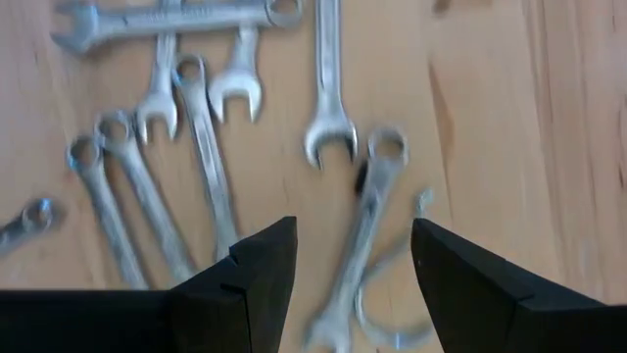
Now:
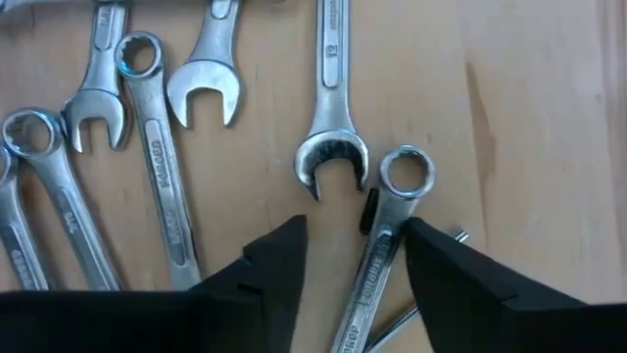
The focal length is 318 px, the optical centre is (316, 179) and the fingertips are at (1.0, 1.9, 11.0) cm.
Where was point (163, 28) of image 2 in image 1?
[203, 51]
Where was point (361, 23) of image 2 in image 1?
[349, 41]
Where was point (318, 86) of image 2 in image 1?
[319, 88]
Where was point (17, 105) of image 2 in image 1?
[101, 110]
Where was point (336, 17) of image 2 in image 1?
[330, 36]
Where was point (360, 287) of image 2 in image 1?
[354, 240]
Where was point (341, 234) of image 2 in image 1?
[339, 196]
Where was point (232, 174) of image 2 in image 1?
[257, 154]
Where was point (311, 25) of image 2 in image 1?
[311, 43]
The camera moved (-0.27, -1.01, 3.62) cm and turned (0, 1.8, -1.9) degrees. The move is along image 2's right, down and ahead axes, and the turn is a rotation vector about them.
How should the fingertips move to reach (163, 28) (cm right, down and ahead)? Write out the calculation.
Match in image 1: (203, 51)
Lens distortion: small
With the camera's turn undone = (203, 51) rotated by (0, -1.8, 1.9) degrees = (196, 46)
Disparity in x = 196 - 163 = 33 px
Pixels from centre = 196 - 316 = -120 px
Depth = (focal length × move right - pixels from centre × move ahead) / disparity = (318 × (-0.27) - (-120) × 3.62) / 33 = (-85.86 - (-434.4)) / 33 = 348.54 / 33 = 10.6 cm
Right of the camera = (x - centre x) × depth / focal length = (163 - 316) × 10.6 / 318 = -5.1 cm
Down from the camera = (y - centre y) × depth / focal length = (28 - 179) × 10.6 / 318 = -5.0 cm
Offset = (right, down, depth) - fingertips = (-5.1, -5.0, 10.6) - (1.0, 1.9, 11.0) = (-6.1, -6.9, -0.4) cm
Would closing now pinch that exact spot? no
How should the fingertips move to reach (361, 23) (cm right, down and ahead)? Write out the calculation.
Match in image 1: (349, 41)
Lens distortion: small, but there's too little parallax to triangulate reliably
Depth ≈ 10.0 cm
Right of the camera = (x - centre x) × depth / focal length = (361 - 316) × 10.0 / 318 = 1.4 cm
Down from the camera = (y - centre y) × depth / focal length = (23 - 179) × 10.0 / 318 = -4.9 cm
Offset = (right, down, depth) - fingertips = (1.4, -4.9, 10.0) - (1.0, 1.9, 11.0) = (0.4, -6.8, -1.0) cm
Would closing now pinch that exact spot? no
